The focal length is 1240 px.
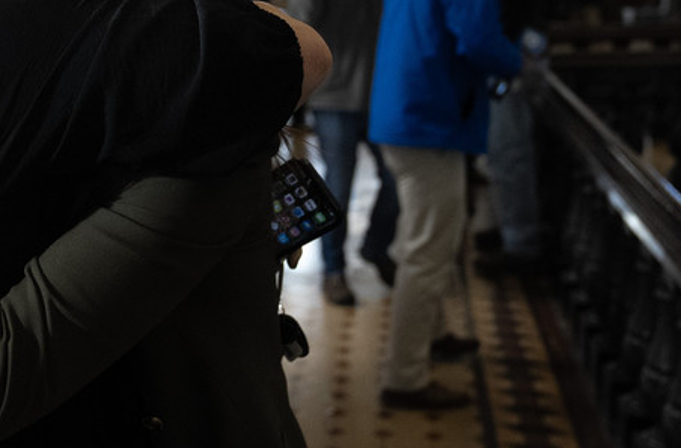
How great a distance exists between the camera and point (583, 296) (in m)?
4.79

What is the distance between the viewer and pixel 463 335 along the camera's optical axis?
5051mm

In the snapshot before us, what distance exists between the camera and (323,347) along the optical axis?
4875 mm

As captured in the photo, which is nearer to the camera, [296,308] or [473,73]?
[473,73]

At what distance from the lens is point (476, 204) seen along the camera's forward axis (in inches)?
278

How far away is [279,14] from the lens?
4.14 ft

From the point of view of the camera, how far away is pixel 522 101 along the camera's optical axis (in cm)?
564

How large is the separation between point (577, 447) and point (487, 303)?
151 cm

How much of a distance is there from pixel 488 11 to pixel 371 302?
6.38ft

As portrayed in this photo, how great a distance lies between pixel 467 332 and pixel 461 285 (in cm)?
65

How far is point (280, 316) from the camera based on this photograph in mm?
1453

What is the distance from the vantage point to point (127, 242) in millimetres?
1072

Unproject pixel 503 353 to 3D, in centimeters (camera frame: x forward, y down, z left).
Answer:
(484, 49, -61)

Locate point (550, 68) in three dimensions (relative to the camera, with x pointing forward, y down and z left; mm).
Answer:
(6530, -804, -1078)

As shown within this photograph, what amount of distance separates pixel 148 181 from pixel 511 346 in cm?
398

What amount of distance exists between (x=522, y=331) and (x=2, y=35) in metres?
4.27

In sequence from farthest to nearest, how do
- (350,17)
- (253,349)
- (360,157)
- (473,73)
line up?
(360,157) → (350,17) → (473,73) → (253,349)

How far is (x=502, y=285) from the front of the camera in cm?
577

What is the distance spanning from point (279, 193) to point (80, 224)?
0.60m

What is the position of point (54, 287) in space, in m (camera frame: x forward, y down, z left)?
(1.06, 0.06, 0.25)

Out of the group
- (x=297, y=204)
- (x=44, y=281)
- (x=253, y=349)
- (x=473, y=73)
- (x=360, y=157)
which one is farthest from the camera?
(x=360, y=157)

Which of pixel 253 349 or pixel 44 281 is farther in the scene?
pixel 253 349

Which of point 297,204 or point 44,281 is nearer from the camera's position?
point 44,281
